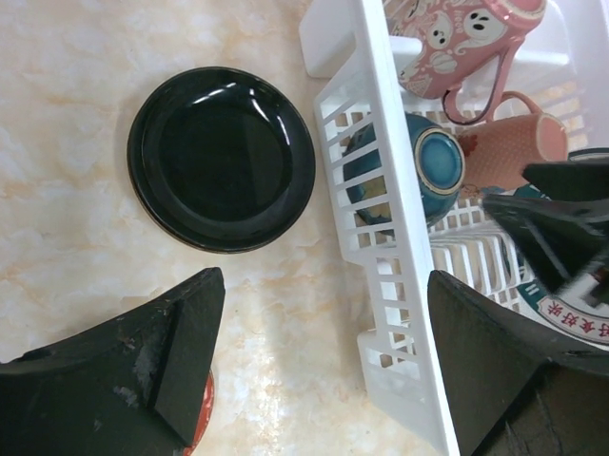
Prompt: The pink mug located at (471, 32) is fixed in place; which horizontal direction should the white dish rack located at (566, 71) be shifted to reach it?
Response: left

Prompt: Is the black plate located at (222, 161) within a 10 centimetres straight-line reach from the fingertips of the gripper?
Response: no

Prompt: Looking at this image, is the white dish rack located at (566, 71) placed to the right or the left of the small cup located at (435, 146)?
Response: right

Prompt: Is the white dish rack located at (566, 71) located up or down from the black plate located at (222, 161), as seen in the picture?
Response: up

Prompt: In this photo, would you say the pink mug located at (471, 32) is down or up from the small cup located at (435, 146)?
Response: up

